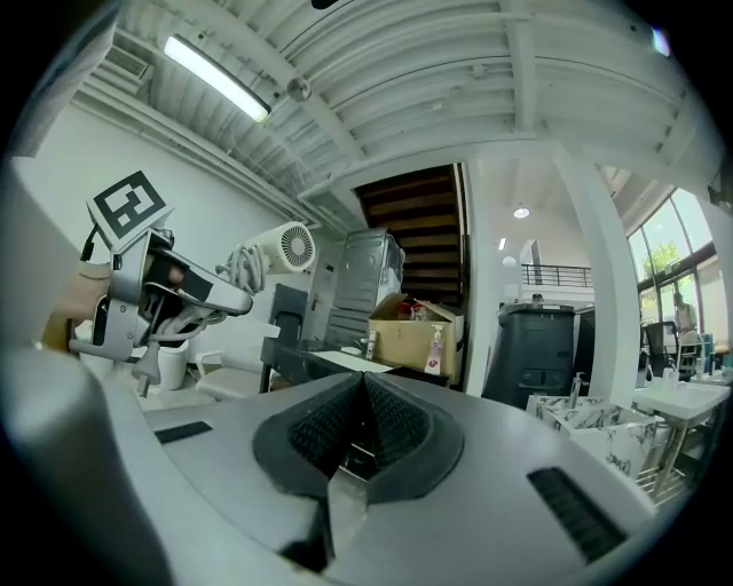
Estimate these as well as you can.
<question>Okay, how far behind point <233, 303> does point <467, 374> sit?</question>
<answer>About 0.82 m.</answer>
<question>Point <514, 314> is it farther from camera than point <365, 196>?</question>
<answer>Nope.</answer>
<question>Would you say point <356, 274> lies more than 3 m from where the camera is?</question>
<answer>Nope.</answer>
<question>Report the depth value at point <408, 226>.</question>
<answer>About 2.16 m.</answer>
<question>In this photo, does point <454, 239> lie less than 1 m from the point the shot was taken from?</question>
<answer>Nope.</answer>
